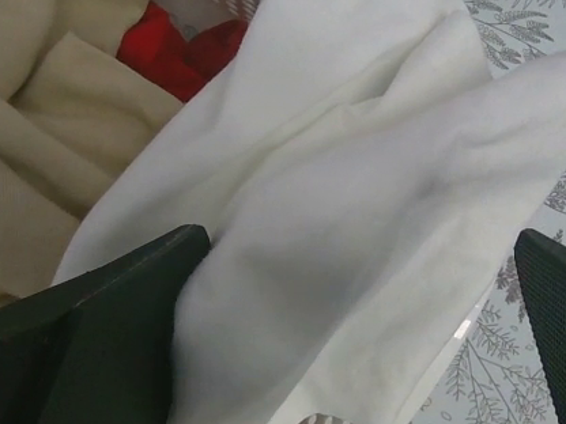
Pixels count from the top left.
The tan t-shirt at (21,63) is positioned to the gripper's left.
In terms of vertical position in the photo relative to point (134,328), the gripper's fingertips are further up.
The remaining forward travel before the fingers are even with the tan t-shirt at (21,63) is 5.6 centimeters.
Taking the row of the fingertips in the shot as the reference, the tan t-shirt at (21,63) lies above it.
